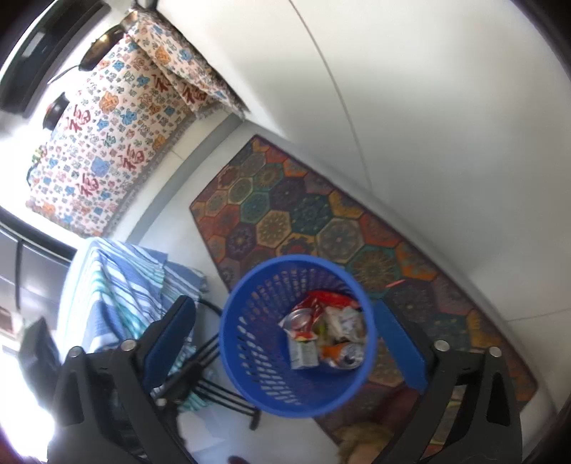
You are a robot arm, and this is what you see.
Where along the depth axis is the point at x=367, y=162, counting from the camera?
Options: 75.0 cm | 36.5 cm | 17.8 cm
36.5 cm

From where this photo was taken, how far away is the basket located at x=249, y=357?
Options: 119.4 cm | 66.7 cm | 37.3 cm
37.3 cm

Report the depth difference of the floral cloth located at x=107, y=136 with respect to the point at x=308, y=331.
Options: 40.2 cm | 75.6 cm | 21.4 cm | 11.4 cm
21.4 cm

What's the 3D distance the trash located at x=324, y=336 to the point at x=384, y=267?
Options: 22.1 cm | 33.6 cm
22.1 cm

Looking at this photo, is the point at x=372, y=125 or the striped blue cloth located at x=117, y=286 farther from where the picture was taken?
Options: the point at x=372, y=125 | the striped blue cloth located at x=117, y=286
the striped blue cloth located at x=117, y=286

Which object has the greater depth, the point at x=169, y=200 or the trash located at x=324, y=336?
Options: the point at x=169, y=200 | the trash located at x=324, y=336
the point at x=169, y=200

